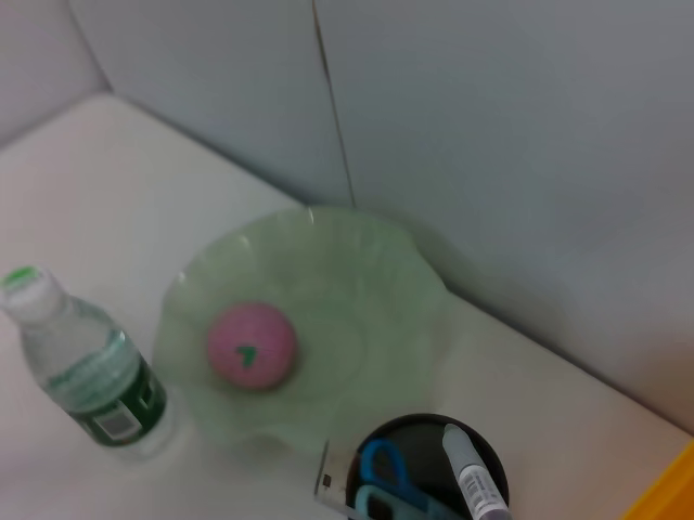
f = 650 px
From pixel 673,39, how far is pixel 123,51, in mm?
598 millimetres
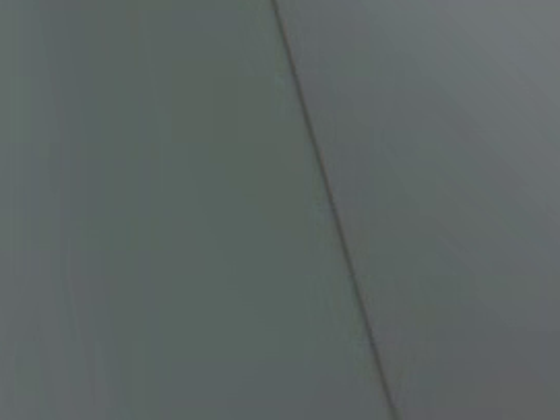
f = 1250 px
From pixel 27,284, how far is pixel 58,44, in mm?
177 millimetres
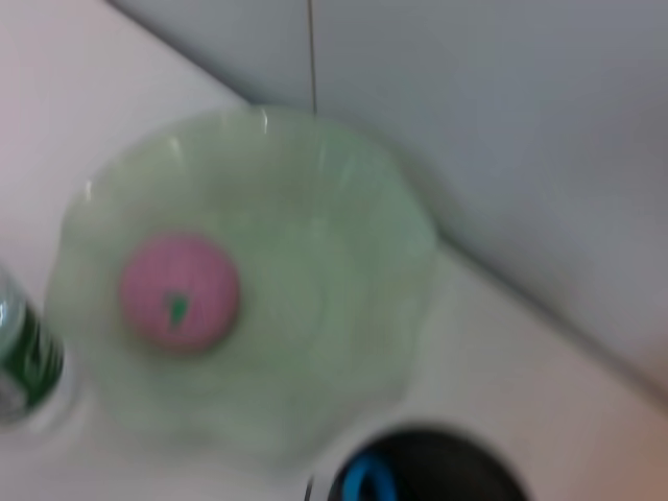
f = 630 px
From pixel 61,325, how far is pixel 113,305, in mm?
33 millimetres
